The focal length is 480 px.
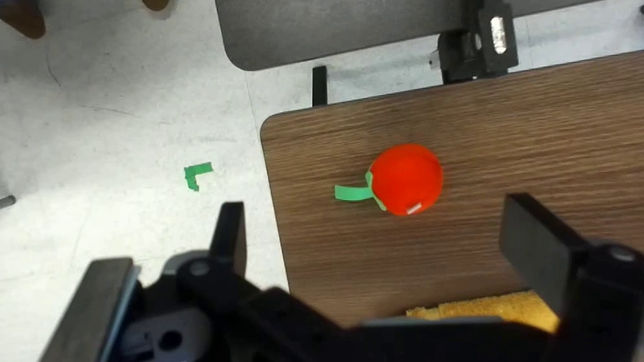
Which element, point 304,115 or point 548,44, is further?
point 548,44

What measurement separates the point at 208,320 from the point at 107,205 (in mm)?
1179

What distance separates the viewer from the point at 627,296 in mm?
98

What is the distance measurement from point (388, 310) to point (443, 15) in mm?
241

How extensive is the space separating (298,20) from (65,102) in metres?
1.032

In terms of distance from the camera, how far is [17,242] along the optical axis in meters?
1.219

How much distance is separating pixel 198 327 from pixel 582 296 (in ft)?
0.262

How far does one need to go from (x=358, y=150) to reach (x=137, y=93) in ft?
2.874

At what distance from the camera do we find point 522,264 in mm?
147

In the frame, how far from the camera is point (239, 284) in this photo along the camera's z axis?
0.107 m

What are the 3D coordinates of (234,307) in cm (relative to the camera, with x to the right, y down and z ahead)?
(-1.8, 2.6, 9.8)

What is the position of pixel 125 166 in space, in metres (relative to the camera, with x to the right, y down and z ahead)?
(-0.480, -0.036, 1.142)

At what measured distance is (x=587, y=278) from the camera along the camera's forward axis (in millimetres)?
104

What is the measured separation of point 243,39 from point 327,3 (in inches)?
2.31

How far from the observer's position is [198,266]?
0.376 ft

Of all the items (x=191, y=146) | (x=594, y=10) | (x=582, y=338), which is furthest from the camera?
(x=191, y=146)

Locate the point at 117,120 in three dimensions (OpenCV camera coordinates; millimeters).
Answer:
(-491, -145, 1121)

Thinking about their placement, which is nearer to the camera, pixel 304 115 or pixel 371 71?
pixel 304 115

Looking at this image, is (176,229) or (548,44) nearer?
(548,44)

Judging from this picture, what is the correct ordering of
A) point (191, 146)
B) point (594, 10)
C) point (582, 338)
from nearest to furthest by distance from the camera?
point (582, 338) → point (594, 10) → point (191, 146)

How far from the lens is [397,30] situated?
11.39 inches

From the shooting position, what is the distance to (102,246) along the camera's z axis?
1193 mm

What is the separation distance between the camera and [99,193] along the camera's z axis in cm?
116.4
